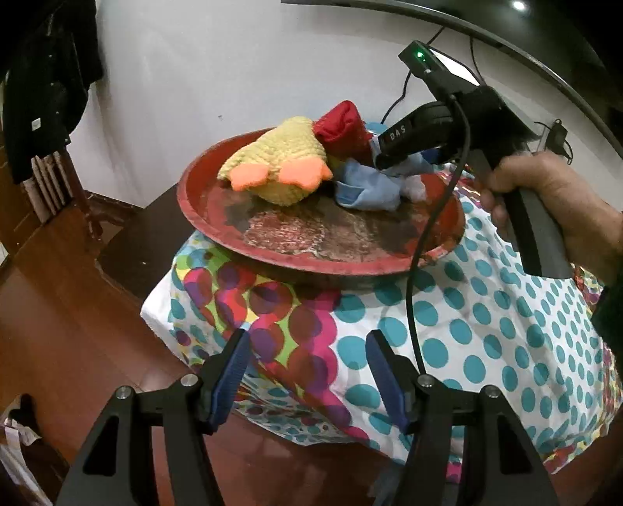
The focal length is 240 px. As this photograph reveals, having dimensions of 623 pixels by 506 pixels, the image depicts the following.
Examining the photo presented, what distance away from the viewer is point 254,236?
0.719 feet

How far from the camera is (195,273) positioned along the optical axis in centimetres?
18.9

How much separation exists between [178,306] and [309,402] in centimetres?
16.1

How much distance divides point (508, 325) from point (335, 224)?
209 mm

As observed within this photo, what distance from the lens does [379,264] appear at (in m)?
0.152

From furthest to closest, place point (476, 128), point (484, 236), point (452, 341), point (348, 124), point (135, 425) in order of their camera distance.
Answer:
point (484, 236)
point (348, 124)
point (452, 341)
point (476, 128)
point (135, 425)

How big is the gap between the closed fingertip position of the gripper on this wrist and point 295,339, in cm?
3.0

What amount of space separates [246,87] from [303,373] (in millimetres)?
659

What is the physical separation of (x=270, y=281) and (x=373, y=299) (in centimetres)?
8.2

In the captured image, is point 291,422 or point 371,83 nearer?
point 291,422

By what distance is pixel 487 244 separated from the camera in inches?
9.14

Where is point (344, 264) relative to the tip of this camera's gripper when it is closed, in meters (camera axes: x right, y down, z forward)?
(0.024, -0.037, 0.019)

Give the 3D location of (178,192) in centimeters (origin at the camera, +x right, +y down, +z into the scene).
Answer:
(-12.6, -7.4, 20.2)

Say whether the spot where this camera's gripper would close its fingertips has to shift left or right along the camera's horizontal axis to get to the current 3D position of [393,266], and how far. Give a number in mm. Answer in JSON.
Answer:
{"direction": "right", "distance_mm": 58}

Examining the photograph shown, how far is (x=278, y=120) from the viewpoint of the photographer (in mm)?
531

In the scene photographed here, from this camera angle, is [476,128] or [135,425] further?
[476,128]

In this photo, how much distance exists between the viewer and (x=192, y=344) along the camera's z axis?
0.239 m

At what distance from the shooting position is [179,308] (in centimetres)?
21.7

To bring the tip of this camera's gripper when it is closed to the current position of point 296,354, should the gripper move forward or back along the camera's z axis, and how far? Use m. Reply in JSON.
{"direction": "forward", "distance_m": 0.019}

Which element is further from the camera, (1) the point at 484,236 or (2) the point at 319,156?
(1) the point at 484,236

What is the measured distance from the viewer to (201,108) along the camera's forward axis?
0.565m

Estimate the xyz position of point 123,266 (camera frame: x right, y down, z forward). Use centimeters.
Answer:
(-36.1, -0.3, 36.8)

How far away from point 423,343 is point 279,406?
195 millimetres

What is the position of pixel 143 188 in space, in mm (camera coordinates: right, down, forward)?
(-833, -407, 965)

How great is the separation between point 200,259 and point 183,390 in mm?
149

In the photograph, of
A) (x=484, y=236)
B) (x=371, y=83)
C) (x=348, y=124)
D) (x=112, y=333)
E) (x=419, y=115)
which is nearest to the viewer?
(x=419, y=115)
